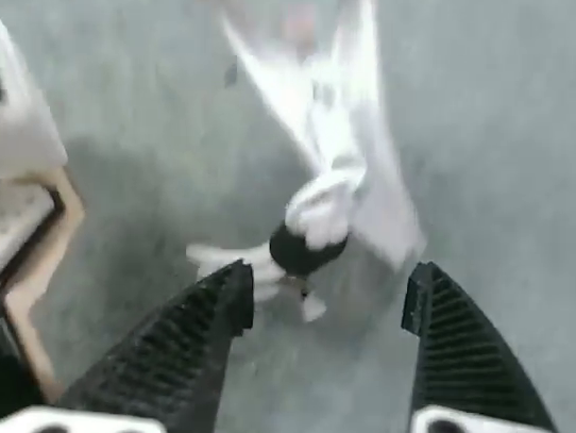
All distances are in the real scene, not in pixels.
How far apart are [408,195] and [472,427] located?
251 mm

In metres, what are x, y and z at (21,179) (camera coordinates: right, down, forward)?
(-0.151, -0.021, 0.276)

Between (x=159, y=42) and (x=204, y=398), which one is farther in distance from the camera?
(x=159, y=42)

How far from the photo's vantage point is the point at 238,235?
29.1 cm

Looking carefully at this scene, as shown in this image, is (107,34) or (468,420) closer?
(468,420)

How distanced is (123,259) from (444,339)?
21.8 centimetres

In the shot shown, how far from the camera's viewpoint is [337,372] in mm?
285

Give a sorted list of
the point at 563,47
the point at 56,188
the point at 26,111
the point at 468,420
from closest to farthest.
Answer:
the point at 468,420 < the point at 26,111 < the point at 56,188 < the point at 563,47

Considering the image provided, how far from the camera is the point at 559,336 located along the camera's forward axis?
31.5 cm

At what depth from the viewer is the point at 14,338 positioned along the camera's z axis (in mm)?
261

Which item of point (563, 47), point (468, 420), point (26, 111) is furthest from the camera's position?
point (563, 47)

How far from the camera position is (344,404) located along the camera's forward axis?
0.927 ft

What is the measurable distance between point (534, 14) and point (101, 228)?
1.137ft

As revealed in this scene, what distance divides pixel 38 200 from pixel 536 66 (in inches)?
13.67

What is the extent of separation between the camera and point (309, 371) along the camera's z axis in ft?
0.928

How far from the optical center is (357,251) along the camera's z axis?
0.991 ft

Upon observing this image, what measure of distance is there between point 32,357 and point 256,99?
0.644 ft

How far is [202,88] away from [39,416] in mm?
256

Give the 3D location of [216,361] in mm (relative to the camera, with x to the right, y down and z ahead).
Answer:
(-15, 31, 104)

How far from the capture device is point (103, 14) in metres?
0.302

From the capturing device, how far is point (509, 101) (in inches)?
13.57

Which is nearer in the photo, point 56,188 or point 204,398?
point 204,398

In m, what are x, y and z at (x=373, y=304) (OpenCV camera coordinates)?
(0.052, 0.054, 0.297)
